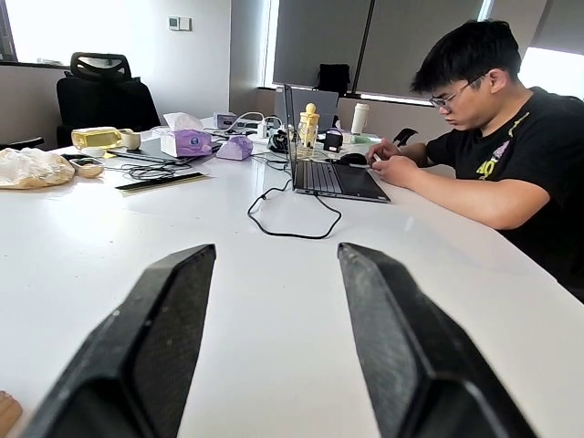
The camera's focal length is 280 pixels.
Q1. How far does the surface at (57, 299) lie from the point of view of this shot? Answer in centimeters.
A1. about 29.5 centimeters

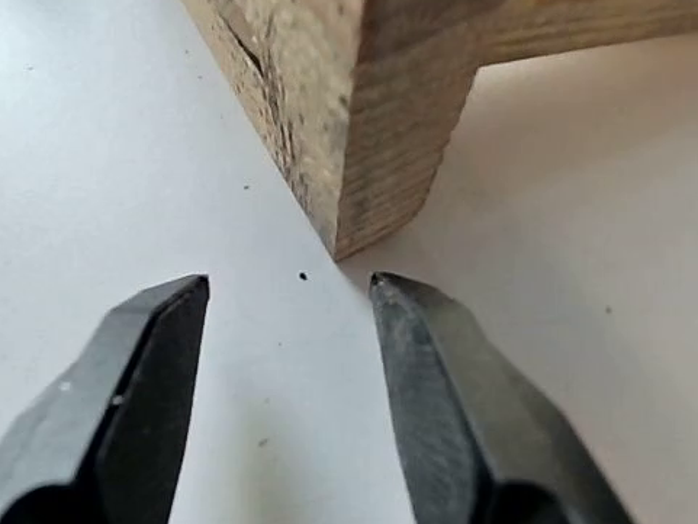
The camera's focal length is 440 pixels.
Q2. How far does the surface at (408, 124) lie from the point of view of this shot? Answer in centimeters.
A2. about 8.8 centimeters

